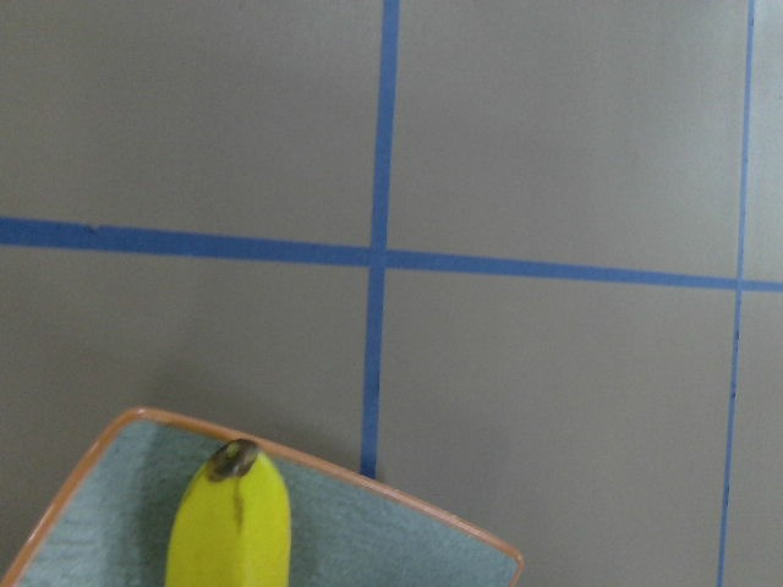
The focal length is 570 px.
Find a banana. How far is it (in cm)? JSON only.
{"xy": [229, 541], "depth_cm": 16.8}
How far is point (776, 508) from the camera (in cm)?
60.3
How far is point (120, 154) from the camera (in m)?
0.229
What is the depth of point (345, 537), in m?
0.243
